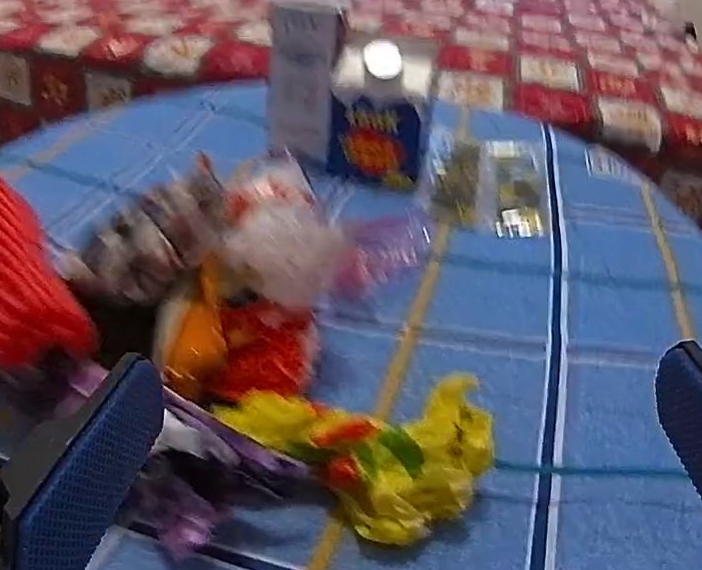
How far does the camera sit from the surface at column 329, row 377?

0.303 m

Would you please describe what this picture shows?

A blurry view between two dark blue gripper fingers shows a table with a blue checked cloth, holding a pile of colourful crumpled wrappers, cartons and clear packets, with a red and white patterned cloth behind.

Roughly how far is the surface at column 329, row 377 from the yellow wrapper at pixel column 412, row 450 in the actual scene?

0.083 m

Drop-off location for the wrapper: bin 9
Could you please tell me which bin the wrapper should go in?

Bin 9

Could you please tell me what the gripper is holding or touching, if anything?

The gripper doesn't appear to be holding anything between its open fingers.

Depth-wise, which is further back, the yellow wrapper at pixel column 412, row 450 or the blue carton at pixel column 377, row 136?

the blue carton

